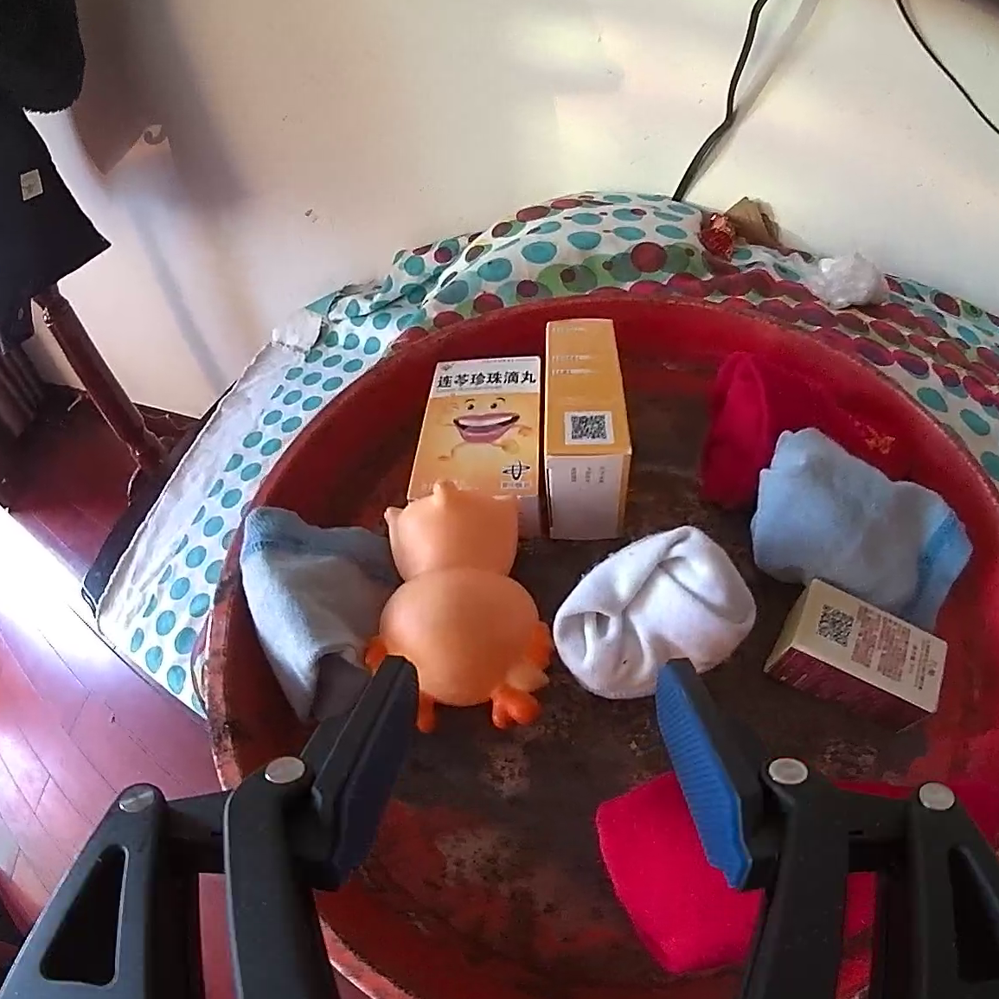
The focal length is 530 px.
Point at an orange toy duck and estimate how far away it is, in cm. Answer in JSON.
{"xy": [459, 619], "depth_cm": 15.5}
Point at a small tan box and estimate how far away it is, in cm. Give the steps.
Pixel: (585, 396)
Endpoints: (545, 429), (628, 429)
Size in pixels = 628 - 545 = 83 px
Physical size ≈ 2.9 cm
Depth = focal length * physical size / size in pixels = 530 * 2.9 / 83 = 18.5 cm
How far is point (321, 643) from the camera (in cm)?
14.5
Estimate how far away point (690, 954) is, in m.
0.100
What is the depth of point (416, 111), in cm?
40.2
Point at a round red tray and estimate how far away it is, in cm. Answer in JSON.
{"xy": [483, 924], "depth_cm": 13.3}
